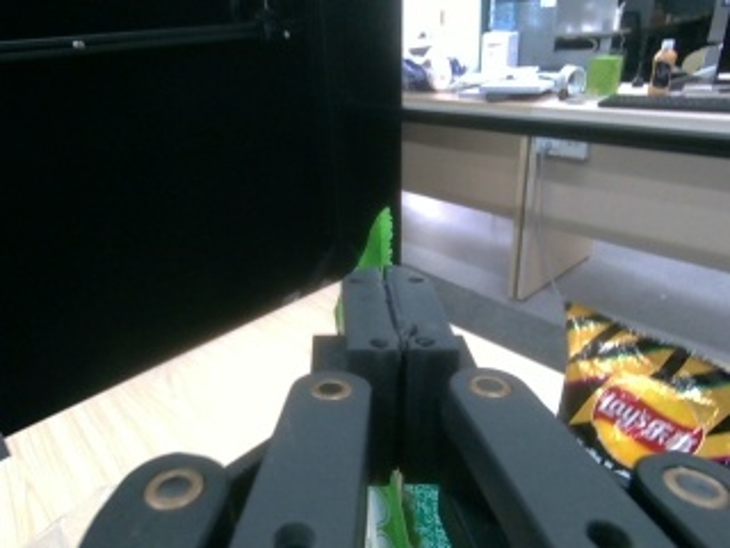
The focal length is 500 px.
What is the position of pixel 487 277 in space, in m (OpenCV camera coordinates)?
(0.523, 0.015, 2.170)

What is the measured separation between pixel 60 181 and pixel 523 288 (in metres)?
1.596

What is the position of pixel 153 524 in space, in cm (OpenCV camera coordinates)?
(-2.1, 2.5, 4.9)

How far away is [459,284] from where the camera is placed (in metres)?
2.130

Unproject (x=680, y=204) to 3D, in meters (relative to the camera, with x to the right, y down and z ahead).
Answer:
(0.902, -0.199, 1.461)

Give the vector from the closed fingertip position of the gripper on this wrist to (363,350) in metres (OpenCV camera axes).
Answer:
(-0.003, 0.005, -0.033)

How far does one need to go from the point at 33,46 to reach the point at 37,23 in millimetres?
54

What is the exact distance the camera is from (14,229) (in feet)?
3.699

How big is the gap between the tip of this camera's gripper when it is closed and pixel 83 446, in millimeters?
561

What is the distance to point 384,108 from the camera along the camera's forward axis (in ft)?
4.758

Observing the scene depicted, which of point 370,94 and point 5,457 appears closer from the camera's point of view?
point 5,457

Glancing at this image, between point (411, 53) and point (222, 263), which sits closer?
point (222, 263)

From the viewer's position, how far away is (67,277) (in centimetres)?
123.7

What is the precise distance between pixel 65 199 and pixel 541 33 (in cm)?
444.3

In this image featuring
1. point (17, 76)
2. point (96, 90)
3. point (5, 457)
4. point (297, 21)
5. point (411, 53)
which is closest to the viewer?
point (5, 457)

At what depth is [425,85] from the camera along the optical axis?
6.733 ft

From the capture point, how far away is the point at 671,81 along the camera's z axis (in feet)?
5.444

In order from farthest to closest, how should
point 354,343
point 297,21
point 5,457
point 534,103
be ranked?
point 534,103 → point 297,21 → point 5,457 → point 354,343

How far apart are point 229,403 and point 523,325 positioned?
1.445 metres

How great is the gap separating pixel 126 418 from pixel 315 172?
1.200 metres

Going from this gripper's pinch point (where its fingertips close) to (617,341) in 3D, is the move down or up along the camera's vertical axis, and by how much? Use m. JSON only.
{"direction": "down", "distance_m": 0.039}

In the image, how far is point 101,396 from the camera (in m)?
0.610

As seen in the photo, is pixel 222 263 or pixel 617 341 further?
pixel 222 263

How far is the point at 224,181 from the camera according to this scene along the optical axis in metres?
1.456

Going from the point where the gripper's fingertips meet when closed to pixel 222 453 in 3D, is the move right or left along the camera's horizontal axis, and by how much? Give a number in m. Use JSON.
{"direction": "left", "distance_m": 0.155}

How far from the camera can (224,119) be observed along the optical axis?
4.585 feet

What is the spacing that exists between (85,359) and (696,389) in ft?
4.699
